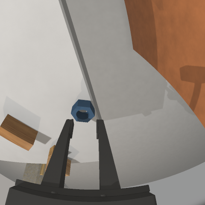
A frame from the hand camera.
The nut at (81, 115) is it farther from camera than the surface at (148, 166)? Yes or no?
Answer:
no
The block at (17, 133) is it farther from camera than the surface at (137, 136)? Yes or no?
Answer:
no
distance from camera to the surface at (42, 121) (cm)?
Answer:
That's 17.2 cm.
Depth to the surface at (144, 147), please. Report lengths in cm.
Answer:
177.5 cm from the camera.
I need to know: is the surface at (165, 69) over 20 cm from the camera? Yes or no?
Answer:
yes
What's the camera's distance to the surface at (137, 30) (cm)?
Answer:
I'd say 64.9 cm.
